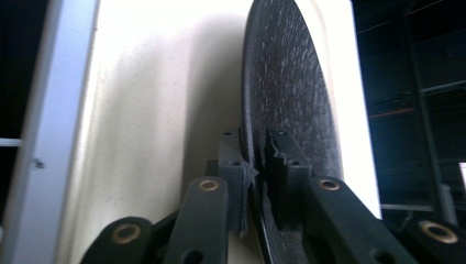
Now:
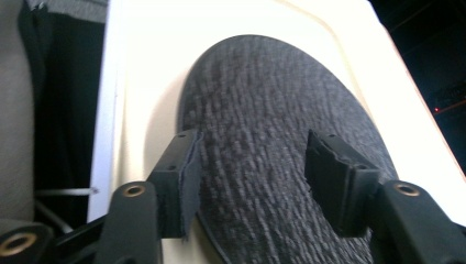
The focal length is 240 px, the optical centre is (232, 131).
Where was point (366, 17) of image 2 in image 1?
[350, 18]
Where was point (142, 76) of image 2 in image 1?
[136, 14]
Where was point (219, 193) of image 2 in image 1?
hidden
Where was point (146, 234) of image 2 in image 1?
on the gripper
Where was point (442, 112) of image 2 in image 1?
hidden
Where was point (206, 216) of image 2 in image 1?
hidden
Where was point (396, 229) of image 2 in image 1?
on the gripper
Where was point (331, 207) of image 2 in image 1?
on the gripper
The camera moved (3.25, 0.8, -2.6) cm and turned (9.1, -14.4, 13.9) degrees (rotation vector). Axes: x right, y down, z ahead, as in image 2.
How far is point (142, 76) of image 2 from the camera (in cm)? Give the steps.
Match in image 1: (136, 14)
Lens distortion: small
With the camera's turn undone = (136, 14) rotated by (-9.1, 14.4, -13.9) degrees = (186, 80)
Parallax in x = 186 - 142 = 44 px
Pixels from centre = 186 - 232 = -46 px
Depth = (focal length · move right - pixels from centre · move ahead) / parallax = (240 · 3.25 - (-46) · (-2.6)) / 44 = (780 - 119.6) / 44 = 660.4 / 44 = 15.0 cm
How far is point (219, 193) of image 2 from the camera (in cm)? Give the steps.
Match in image 1: hidden, so can't triangulate
Depth by eye ≈ 13.0 cm
